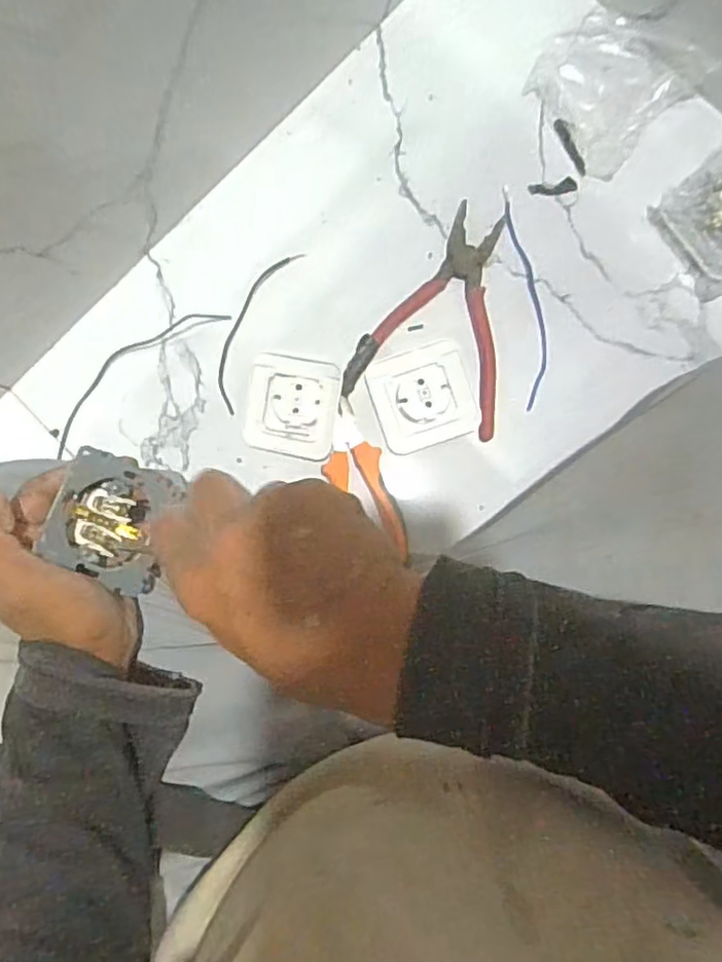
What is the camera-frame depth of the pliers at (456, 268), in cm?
53.5
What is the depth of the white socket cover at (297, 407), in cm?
53.6
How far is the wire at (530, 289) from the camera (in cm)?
53.9
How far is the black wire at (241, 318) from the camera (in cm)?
54.8
